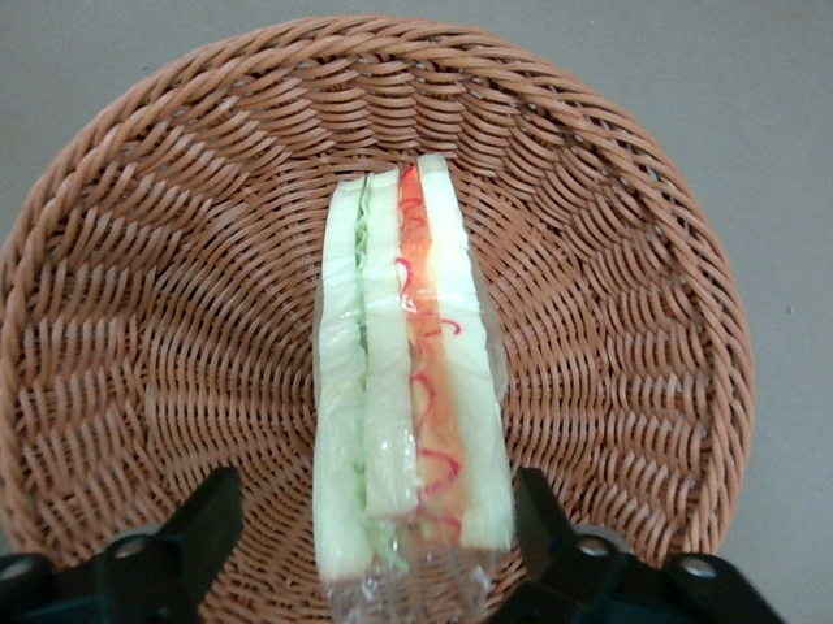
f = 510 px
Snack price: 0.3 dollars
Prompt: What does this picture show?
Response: A plastic-wrapped sandwich lies in a round brown wicker basket on a grey surface, with two black gripper fingers at the bottom edge.

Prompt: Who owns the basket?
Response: Can't tell from the photo.

Prompt: What lateral correction lines the TCP up with the basket near x=626, y=338? Roughly is fine.
Response: 0.10 m right.

Prompt: How far forward until the jaws are level with the basket near x=626, y=338? Roughly is fine.
Response: 0.06 m.

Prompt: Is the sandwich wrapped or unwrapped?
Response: The sandwich is wrapped in clear plastic.

Prompt: tool tip to the sandwich near x=406, y=390, distance please
Roughly is fine.
Response: 0.05 m.

Prompt: I'd like to know the vertical offset, gripper frame, from my fingers' line to the basket near x=626, y=338. Roughly is fine.
Response: 0.03 m up.

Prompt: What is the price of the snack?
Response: The snack costs 0.3 dollars.

